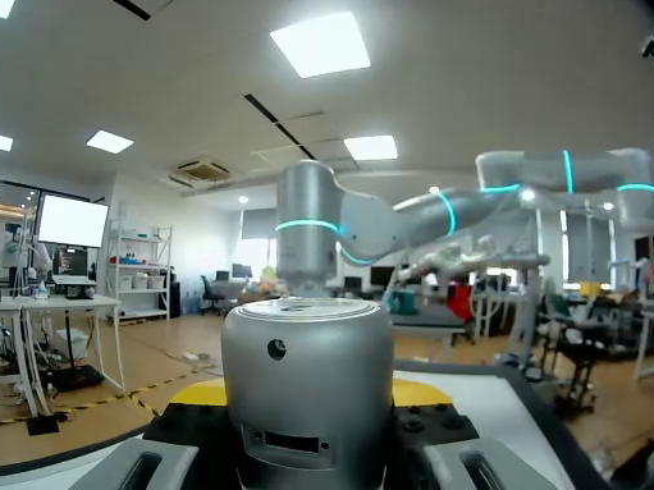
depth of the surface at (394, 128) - 2.80 m
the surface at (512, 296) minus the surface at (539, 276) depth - 2.01 m
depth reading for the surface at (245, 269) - 5.41 m
